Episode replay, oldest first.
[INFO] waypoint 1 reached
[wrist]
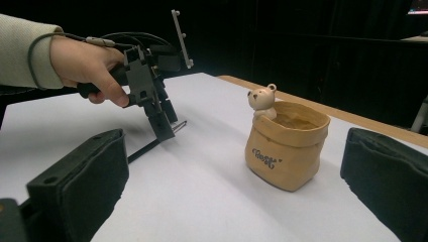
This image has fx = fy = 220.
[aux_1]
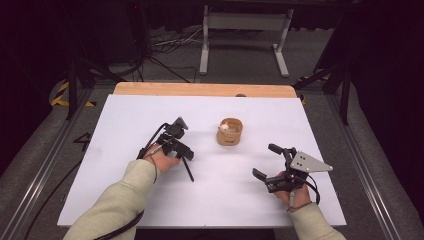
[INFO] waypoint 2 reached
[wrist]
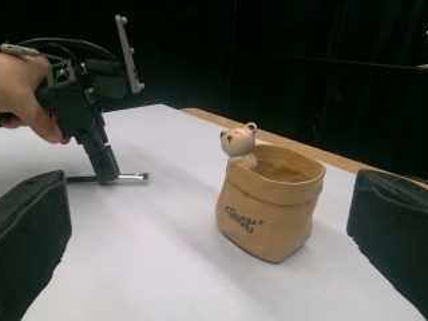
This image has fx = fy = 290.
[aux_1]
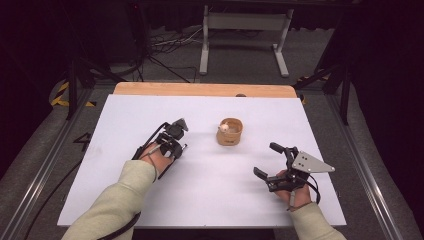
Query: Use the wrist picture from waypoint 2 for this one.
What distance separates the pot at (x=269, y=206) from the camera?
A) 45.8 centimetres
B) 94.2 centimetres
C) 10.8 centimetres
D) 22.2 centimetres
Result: D
